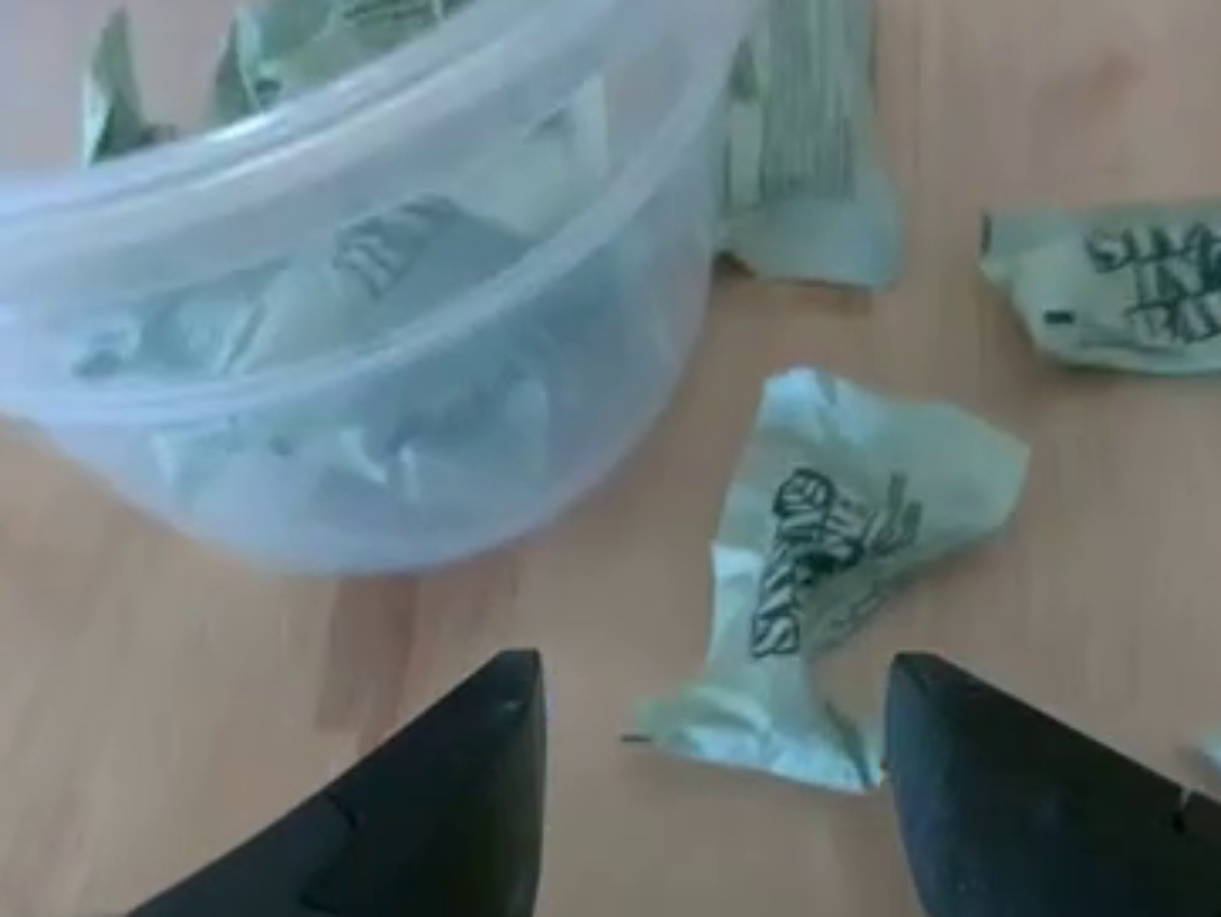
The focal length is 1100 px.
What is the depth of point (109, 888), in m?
0.128
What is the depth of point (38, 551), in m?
0.149
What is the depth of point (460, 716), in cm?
8.9
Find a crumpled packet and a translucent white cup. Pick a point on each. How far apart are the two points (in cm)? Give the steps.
Crumpled packet: pixel (831, 551), depth ≈ 12.9 cm
Translucent white cup: pixel (210, 230), depth ≈ 6.1 cm
Gap across the image ≈ 5.2 cm
Depth gap = 12.9 - 6.1 = 6.8 cm
Straight-line distance = sqrt(gap across the image^2 + depth gap^2) = sqrt(5.2^2 + 6.8^2) = 8.6 cm
